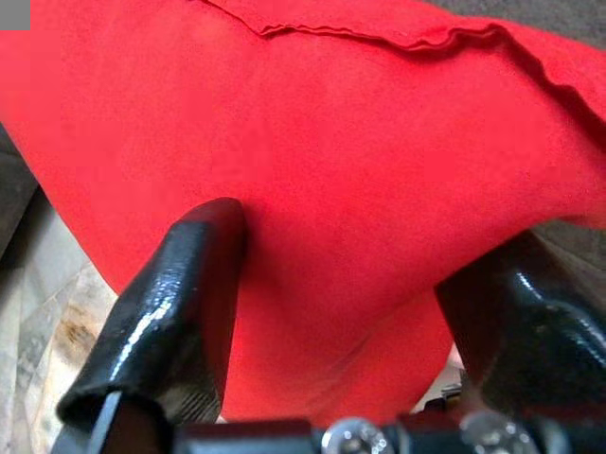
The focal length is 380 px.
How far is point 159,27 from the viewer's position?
0.120 m

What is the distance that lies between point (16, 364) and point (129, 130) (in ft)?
3.467

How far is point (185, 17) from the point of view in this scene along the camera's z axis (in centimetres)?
11.5

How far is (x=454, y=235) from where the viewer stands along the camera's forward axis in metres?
0.062

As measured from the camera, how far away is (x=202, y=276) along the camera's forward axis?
6.1 centimetres

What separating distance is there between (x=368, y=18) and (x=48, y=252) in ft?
3.370

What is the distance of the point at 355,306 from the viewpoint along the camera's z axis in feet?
0.257

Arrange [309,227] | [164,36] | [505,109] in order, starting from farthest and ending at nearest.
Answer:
[164,36] → [309,227] → [505,109]

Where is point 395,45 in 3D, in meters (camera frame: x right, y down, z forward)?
(0.018, -0.034, 0.073)

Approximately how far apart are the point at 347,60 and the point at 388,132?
0.064ft

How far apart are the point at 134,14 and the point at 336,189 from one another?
0.101m

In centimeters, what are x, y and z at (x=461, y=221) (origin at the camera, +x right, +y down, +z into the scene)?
(2.5, 0.0, 6.2)

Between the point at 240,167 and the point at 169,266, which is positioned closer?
the point at 169,266

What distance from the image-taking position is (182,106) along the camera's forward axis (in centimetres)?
11.1

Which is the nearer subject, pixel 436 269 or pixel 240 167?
pixel 436 269

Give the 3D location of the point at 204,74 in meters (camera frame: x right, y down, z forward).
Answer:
(-0.028, -0.042, 0.108)

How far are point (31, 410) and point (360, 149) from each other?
1076 mm

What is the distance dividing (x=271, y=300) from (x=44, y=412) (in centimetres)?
100.0

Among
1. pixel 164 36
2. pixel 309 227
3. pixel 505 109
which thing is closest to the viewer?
pixel 505 109

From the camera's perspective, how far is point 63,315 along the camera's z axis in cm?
83.6

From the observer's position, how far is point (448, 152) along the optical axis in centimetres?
6.6

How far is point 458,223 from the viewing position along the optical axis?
2.44 inches

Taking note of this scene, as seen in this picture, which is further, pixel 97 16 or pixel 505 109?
pixel 97 16
